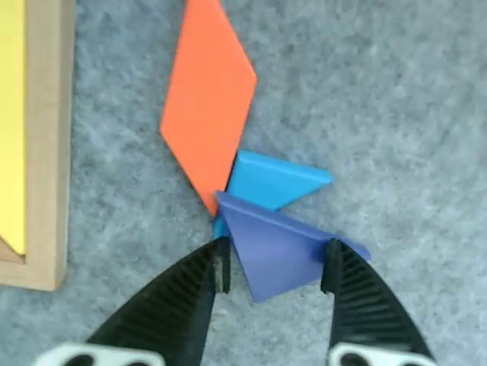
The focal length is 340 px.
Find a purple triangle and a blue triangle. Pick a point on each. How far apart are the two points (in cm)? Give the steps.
Purple triangle: at (281, 252), depth ≈ 12.0 cm
Blue triangle: at (274, 184), depth ≈ 11.5 cm
Offset in the image plane ≈ 2.4 cm
Depth offset = 12.0 - 11.5 = 0.5 cm
Distance = sqrt(offset in the image plane^2 + depth offset^2) = sqrt(2.4^2 + 0.5^2) = 2.5 cm
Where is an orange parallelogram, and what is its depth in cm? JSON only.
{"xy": [207, 100], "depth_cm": 10.5}
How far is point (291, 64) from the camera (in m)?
0.111
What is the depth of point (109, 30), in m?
0.107
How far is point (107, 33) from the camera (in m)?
0.107
